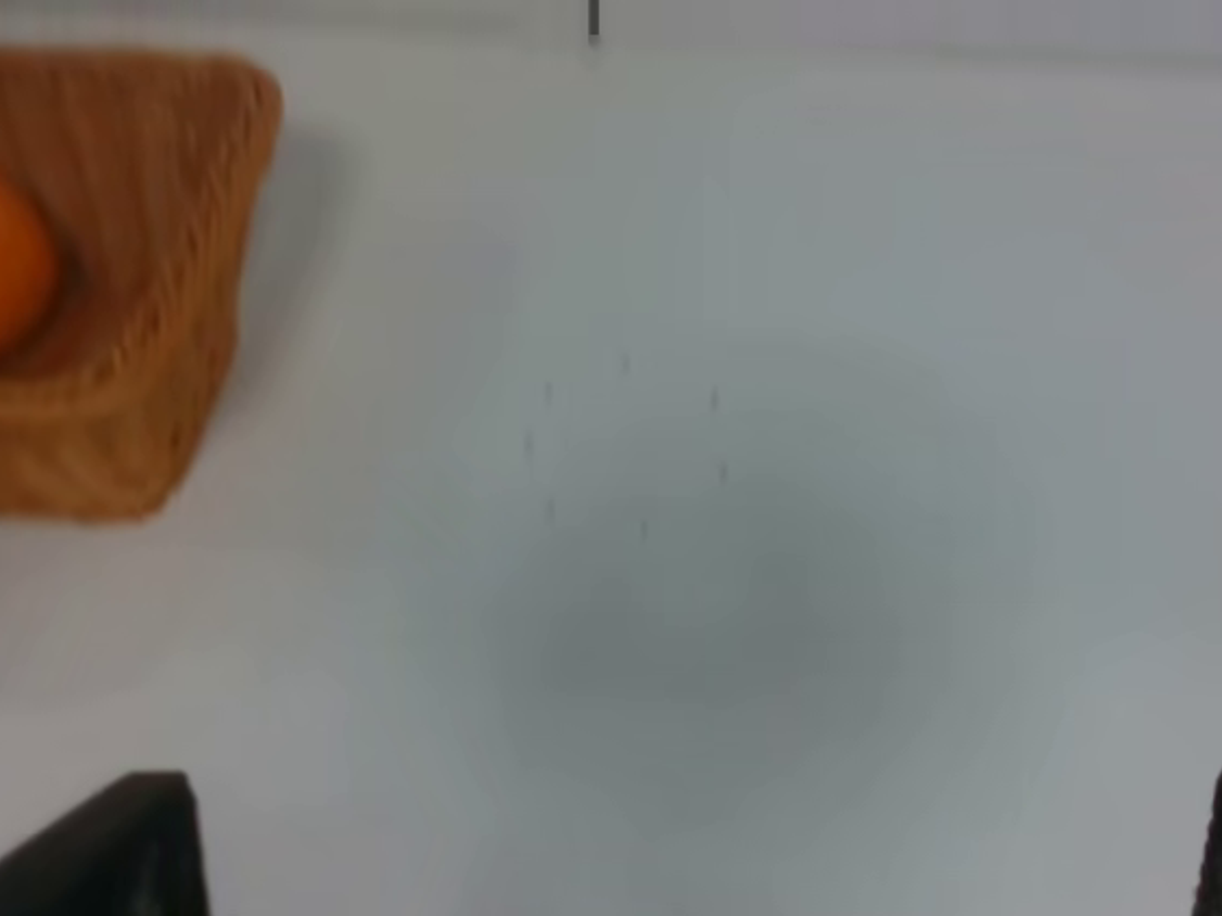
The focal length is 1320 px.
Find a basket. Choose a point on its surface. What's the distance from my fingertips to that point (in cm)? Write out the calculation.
Where the fingertips would meet: at (689, 852), depth ≈ 12.0 cm
Basket: at (139, 150), depth ≈ 53.0 cm
Ahead = object depth - fingertip depth = 53.0 - 12.0 = 41.0 cm
Right of the fingertips ≈ -21.0 cm
Down from the fingertips ≈ -17.8 cm
Distance = √(ahead² + right² + down²) = √(41.0² + (-21.0)² + (-17.8)²) = 49.4 cm
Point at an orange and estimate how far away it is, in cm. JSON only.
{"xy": [9, 244], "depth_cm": 50.8}
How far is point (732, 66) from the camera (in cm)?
68.5
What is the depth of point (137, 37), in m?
0.703
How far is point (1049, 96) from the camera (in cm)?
66.4
